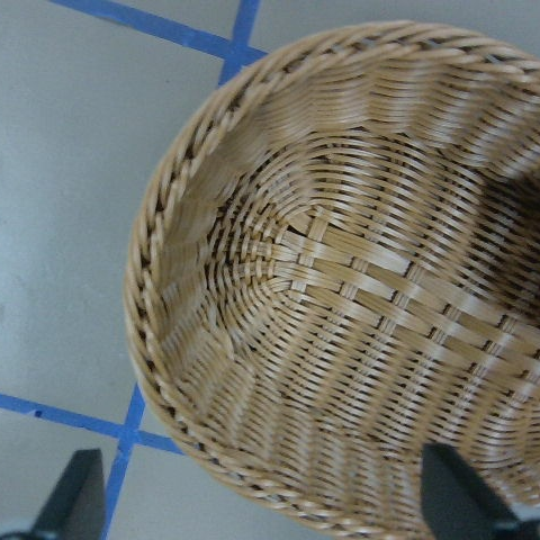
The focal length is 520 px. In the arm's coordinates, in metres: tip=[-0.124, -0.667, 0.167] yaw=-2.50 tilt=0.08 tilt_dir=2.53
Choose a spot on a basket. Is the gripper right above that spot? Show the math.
Basket: at (351, 230)
Going straight down, the gripper lands at: (234, 319)
Error right in the image ≈ 0.067 m
Error up in the image ≈ 0.053 m
Image right, in the arm's axes = (cos(yaw), sin(yaw)) = (cos(-2.50), sin(-2.50)) = (-0.801, -0.598)
Image up, in the arm's axes = (-sin(yaw), cos(yaw)) = (0.598, -0.801)
Move = error right * image right + error up * image up = 0.067 * (-0.801, -0.598) + 0.053 * (0.598, -0.801) = (-0.022, -0.083) m
New position = tip + move = (-0.124, -0.667) + (-0.022, -0.083) = (-0.146, -0.750) m
Length of the move = sqrt((-0.022)^2 + (-0.083)^2) = 0.086 m
Lined up (within 0.02 m)? 0.086 >= 0.02, so no
